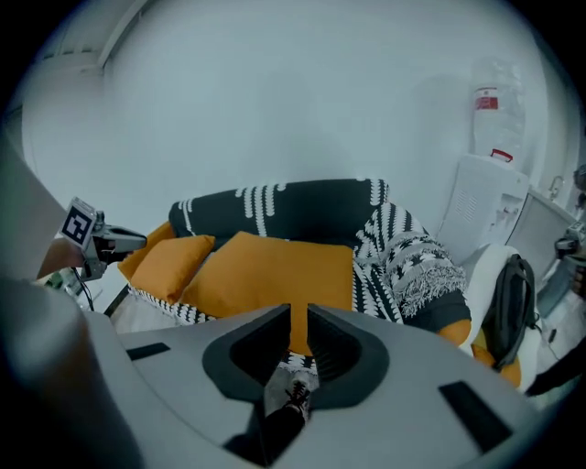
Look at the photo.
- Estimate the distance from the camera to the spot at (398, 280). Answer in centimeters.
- 32.5 cm.
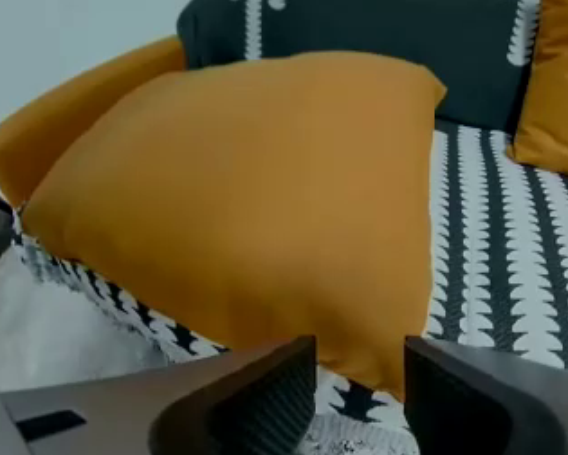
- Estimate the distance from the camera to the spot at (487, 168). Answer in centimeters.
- 32.4 cm.
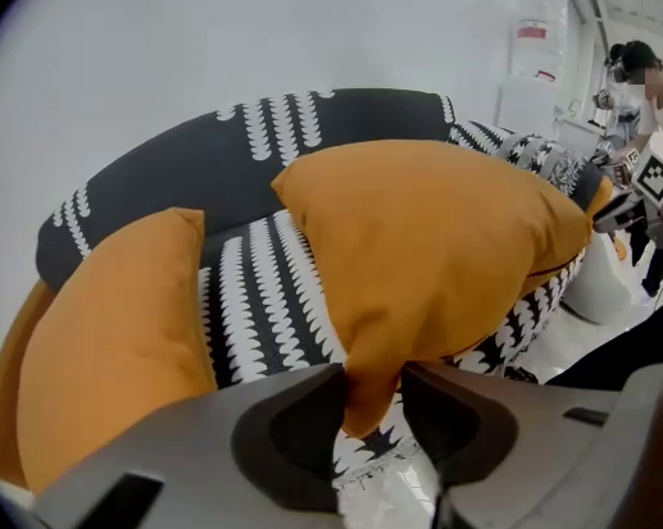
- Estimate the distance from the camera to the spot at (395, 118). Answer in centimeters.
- 47.8 cm.
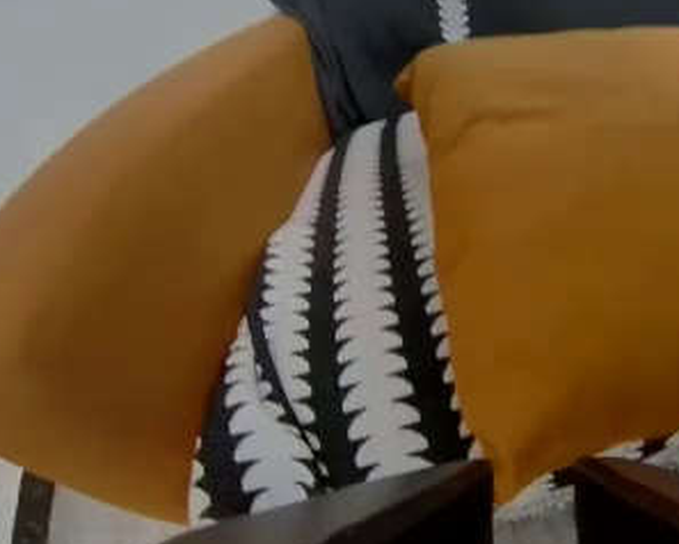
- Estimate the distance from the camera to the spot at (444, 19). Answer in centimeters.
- 42.9 cm.
